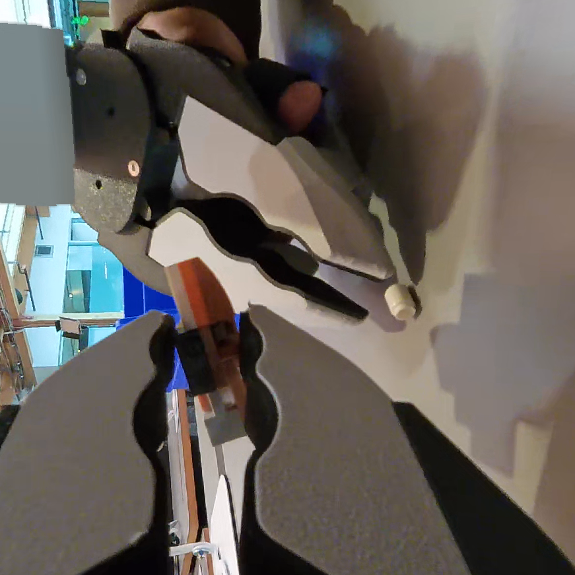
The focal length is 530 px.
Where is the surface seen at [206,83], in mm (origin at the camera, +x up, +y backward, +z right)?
(68, -188, -30)

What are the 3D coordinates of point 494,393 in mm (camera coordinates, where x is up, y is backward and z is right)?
(-29, -148, 53)

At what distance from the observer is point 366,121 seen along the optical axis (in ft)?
0.75

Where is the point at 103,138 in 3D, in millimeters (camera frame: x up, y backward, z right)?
(59, -215, -76)

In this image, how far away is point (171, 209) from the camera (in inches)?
8.72

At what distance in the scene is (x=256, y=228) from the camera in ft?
0.73

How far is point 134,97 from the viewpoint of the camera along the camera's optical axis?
20.1cm

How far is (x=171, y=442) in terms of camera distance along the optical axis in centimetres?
222.9

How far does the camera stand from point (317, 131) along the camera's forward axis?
0.811 ft

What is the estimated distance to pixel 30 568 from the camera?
5.9cm

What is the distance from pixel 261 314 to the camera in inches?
4.79

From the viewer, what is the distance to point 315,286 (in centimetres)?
19.6
